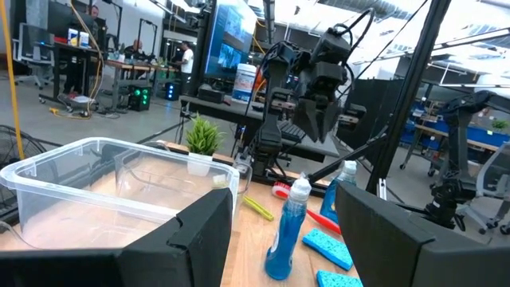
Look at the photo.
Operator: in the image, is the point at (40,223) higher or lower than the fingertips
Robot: In the image, the point at (40,223) appears lower than the fingertips.
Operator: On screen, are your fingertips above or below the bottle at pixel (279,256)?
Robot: The fingertips appear above the bottle at pixel (279,256) in the shot.
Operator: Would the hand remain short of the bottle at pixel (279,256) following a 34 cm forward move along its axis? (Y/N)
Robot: N
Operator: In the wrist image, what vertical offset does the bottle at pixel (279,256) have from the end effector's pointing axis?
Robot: Go 24.8 cm down.
